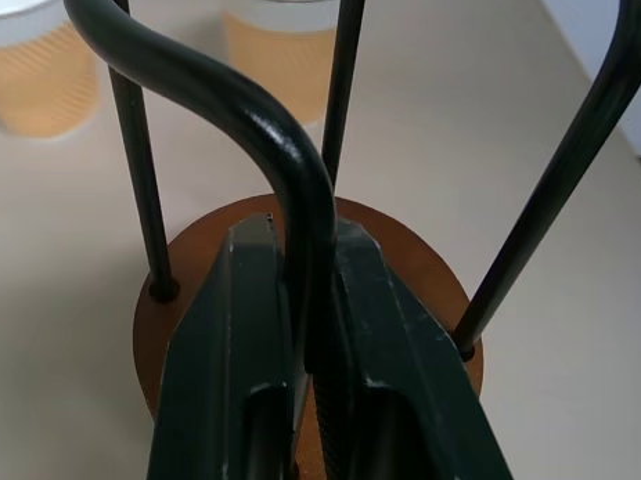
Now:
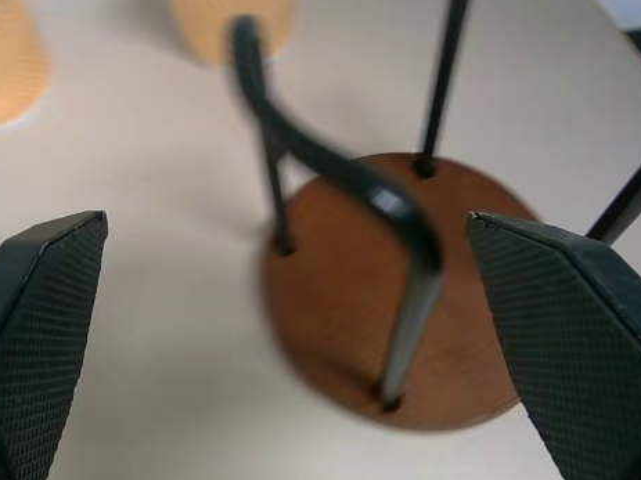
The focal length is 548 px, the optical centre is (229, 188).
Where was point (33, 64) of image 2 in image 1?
[85, 89]
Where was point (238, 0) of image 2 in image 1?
[291, 67]
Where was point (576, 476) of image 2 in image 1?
on the gripper
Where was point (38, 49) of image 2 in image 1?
[91, 76]
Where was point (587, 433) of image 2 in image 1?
on the gripper
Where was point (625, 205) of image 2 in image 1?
on the gripper
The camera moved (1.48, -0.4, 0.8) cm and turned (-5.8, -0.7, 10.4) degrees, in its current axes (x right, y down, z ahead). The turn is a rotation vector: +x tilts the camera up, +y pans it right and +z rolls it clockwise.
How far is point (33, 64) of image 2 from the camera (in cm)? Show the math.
Match in image 1: (85, 89)
Lens distortion: small
Corrected for the turn = (85, 89) rotated by (5.8, 0.7, -10.4) degrees = (68, 59)
Disparity in x = 68 - 33 = 35 px
Pixels from centre = 68 - 229 = -161 px
Depth = (focal length * move right - pixels from centre * move ahead) / disparity = (548 * 1.48 - (-161) * 0.8) / 35 = (811.04 - (-128.8)) / 35 = 939.84 / 35 = 26.9 cm
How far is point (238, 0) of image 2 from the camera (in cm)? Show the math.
Match in image 1: (291, 67)
Lens distortion: small
Corrected for the turn = (291, 67) rotated by (5.8, 0.7, -10.4) degrees = (271, -3)
Disparity in x = 271 - 238 = 33 px
Pixels from centre = 271 - 229 = 42 px
Depth = (focal length * move right - pixels from centre * move ahead) / disparity = (548 * 1.48 - 42 * 0.8) / 33 = (811.04 - 33.6) / 33 = 777.44 / 33 = 23.6 cm
